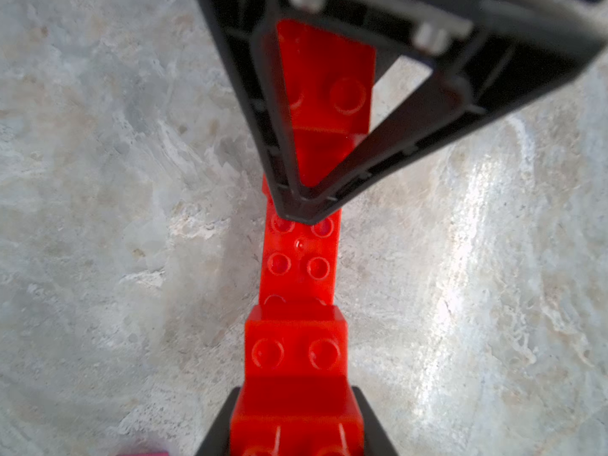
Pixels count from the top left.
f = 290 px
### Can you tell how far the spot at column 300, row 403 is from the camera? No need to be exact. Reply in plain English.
Close to 7 cm.

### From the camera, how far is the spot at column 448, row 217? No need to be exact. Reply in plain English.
Somewhere near 16 cm.

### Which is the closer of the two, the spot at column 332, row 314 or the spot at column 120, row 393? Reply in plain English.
That's the spot at column 332, row 314.

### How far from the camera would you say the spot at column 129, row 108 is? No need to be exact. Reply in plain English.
Depth: 16 cm.

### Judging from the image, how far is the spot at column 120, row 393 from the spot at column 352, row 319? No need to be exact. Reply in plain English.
Close to 14 cm.

